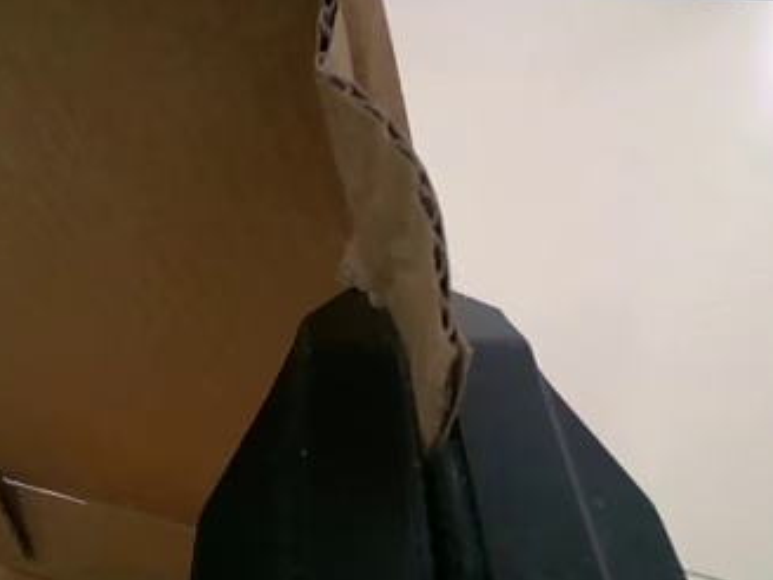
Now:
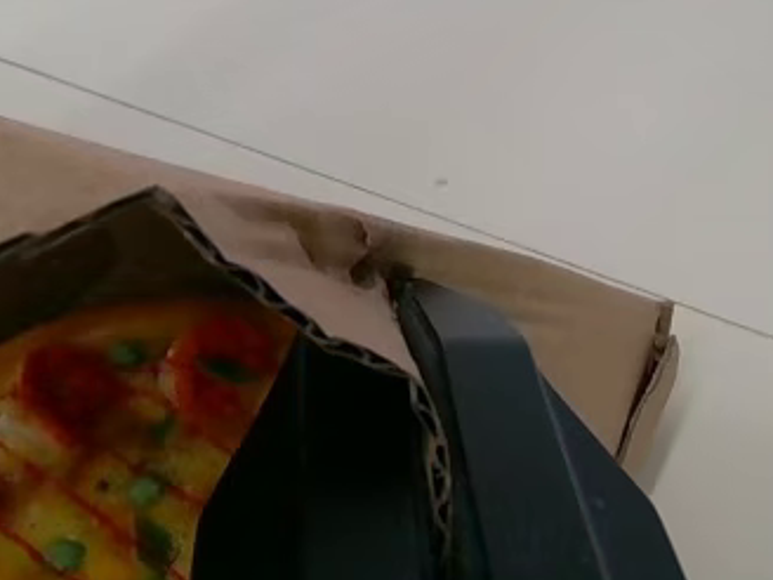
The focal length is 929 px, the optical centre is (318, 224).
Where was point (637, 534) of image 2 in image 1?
on the gripper
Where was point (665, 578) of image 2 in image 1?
on the gripper
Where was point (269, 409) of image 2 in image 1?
on the gripper
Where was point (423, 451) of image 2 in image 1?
on the gripper
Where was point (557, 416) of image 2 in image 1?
on the gripper
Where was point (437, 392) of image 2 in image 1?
on the gripper
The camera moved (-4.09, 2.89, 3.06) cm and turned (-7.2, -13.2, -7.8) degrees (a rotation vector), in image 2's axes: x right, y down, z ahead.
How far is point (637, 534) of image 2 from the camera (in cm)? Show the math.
In image 1: it moves with the camera, so can't triangulate
Estimated depth ≈ 6.3 cm
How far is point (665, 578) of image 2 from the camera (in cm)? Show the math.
In image 1: it moves with the camera, so can't triangulate
Estimated depth ≈ 6.2 cm
